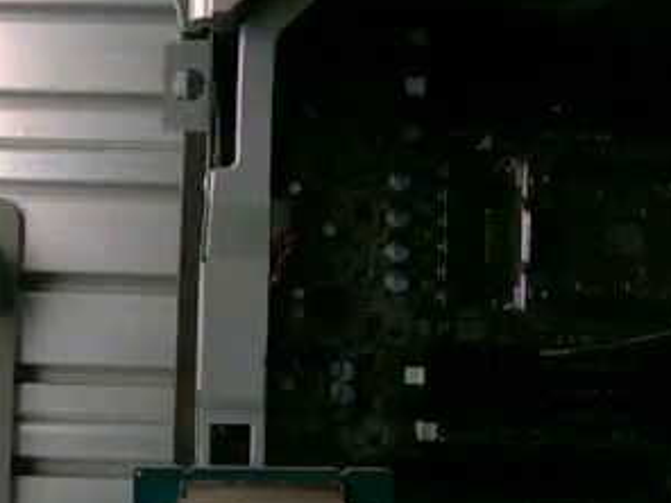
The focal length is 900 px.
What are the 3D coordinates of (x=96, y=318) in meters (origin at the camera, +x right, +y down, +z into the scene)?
(-0.103, 0.029, 0.381)

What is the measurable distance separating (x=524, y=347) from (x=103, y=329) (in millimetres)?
176

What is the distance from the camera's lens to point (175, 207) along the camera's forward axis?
386mm

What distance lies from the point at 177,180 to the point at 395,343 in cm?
11.5

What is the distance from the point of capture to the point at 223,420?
0.713ft

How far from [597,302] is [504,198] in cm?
5.6

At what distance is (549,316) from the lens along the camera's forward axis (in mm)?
379

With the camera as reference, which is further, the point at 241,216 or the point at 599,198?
the point at 599,198

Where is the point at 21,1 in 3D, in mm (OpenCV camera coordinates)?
(-139, -111, 382)

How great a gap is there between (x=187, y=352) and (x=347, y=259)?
0.076 meters

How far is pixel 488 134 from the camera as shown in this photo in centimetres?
38.1

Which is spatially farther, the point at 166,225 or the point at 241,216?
the point at 166,225

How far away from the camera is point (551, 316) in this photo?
1.245 feet

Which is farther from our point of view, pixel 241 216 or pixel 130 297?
pixel 130 297

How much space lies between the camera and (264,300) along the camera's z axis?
0.219m

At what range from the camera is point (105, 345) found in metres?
0.381

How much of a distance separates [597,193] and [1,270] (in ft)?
0.822

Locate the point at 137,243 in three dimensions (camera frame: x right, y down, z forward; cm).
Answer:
(-8.6, -0.3, 38.4)

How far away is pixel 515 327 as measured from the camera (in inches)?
14.90

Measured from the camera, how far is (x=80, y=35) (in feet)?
1.262

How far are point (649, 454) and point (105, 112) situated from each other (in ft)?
0.877
